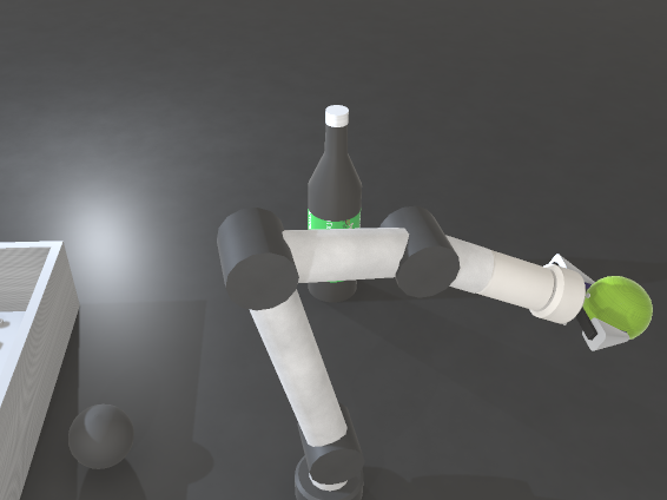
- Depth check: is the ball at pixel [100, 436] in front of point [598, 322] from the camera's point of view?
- no
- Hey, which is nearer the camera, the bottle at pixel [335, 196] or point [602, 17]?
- the bottle at pixel [335, 196]
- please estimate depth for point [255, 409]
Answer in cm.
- 92.0 cm
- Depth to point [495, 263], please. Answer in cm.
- 67.7 cm
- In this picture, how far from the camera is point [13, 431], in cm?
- 79.8 cm
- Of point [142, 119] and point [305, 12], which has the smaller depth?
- point [142, 119]
